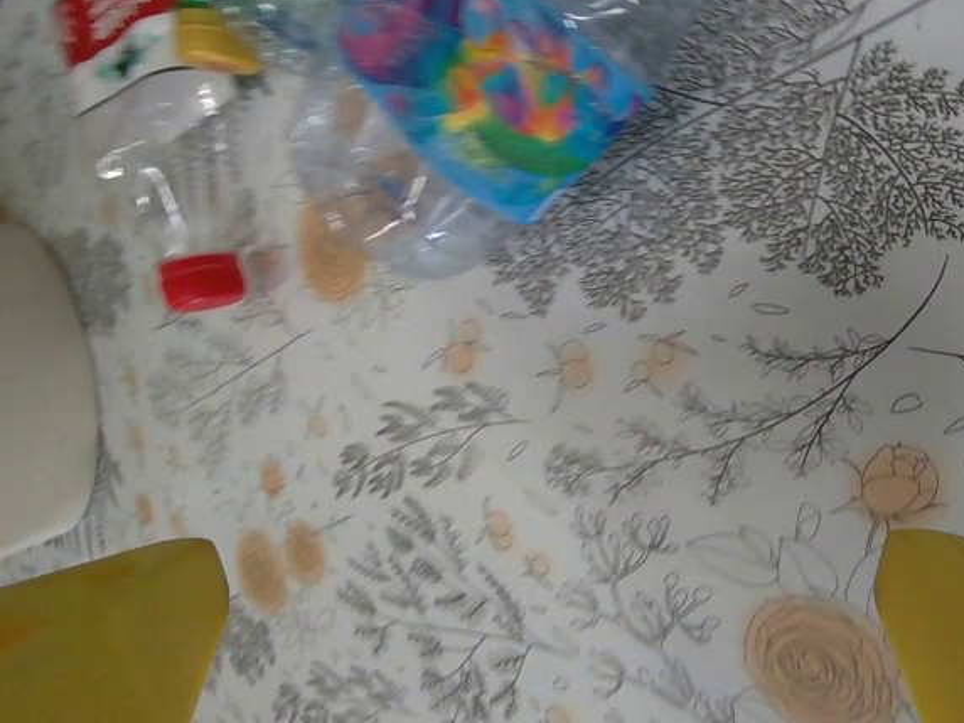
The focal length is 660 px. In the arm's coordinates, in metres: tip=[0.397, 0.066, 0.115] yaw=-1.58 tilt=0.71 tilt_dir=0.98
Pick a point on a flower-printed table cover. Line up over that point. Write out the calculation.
Flower-printed table cover: at (594, 477)
Going straight down, the gripper lands at: (766, 426)
Gap right in the picture ~ -0.054 m
Gap up in the picture ~ -0.023 m
Picture right, in the arm's axes = (cos(yaw), sin(yaw)) = (cos(-1.58), sin(-1.58)) = (-0.009, -1.000)
Picture up, in the arm's axes = (-sin(yaw), cos(yaw)) = (1.000, -0.009)
Move = gap right * picture right + gap up * picture up = -0.054 * (-0.009, -1.000) + (-0.023) * (1.000, -0.009) = (-0.023, 0.054) m
New position = tip + move = (0.397, 0.066) + (-0.023, 0.054) = (0.374, 0.120) m
Distance to move = sqrt((-0.023)**2 + 0.054**2) = 0.059 m
Lined up before moving (within 0.02 m)? 0.059 >= 0.02, so no
